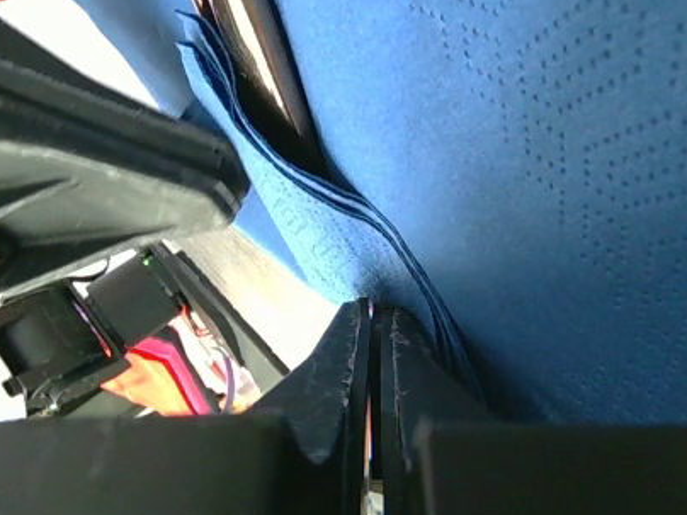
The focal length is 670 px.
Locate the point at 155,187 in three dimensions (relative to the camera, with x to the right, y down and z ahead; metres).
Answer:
(-0.043, -0.016, 0.156)

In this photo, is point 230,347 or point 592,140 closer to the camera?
point 592,140

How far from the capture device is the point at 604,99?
0.198ft

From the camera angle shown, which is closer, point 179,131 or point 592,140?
point 592,140

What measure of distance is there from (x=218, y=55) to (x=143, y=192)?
0.154ft

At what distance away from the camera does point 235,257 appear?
301 millimetres

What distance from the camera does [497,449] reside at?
1.31 inches

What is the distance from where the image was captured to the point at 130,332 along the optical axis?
0.532 m

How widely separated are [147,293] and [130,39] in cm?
36.7

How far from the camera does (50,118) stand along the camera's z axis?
0.153m

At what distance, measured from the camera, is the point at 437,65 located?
0.259 feet

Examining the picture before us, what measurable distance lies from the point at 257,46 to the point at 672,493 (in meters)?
0.097

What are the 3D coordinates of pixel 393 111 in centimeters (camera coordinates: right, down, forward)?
(0.7, -2.1, 9.5)

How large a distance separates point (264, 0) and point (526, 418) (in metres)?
0.086

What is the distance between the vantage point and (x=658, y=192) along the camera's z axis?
0.062 m

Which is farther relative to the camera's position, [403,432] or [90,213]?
[90,213]

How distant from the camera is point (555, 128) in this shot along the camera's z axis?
0.069 meters

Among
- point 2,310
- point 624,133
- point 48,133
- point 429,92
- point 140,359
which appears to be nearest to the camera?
point 624,133

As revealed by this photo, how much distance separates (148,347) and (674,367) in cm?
90.7

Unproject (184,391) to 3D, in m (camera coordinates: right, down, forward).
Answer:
(-0.226, 0.191, 0.975)

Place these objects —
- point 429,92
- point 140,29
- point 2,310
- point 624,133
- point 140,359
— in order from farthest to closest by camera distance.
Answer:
point 140,359 → point 2,310 → point 140,29 → point 429,92 → point 624,133

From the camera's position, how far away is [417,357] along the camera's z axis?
0.345ft
